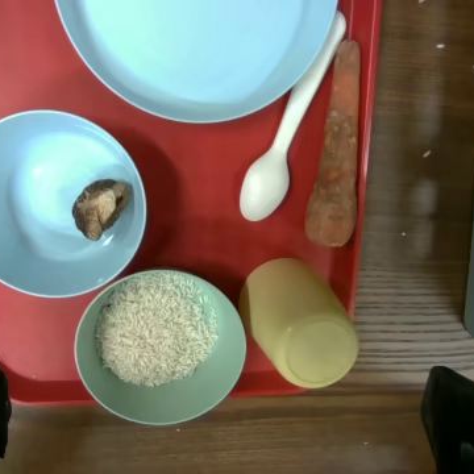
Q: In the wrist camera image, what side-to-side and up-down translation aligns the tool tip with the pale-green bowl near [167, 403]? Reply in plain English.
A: To point right at the pale-green bowl near [167, 403], I need to shift 39 millimetres left and 184 millimetres down.
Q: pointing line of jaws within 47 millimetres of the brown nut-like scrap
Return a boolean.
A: false
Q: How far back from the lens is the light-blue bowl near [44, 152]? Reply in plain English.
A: From the viewpoint of this photo, the light-blue bowl near [44, 152] is 302 millimetres away.
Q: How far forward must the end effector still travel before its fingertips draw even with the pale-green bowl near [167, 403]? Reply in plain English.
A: For the fingertips to be even with the pale-green bowl near [167, 403], the arm must advance 166 millimetres.
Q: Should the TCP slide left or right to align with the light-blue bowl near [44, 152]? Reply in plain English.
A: Relative to the end effector, the light-blue bowl near [44, 152] falls on the left.
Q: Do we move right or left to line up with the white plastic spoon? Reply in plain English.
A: In the photo, the white plastic spoon is found to the right of the gripper.
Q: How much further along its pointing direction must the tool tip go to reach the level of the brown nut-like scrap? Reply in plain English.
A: Along where the gripper points, the separation between its tips and the brown nut-like scrap is 193 millimetres.
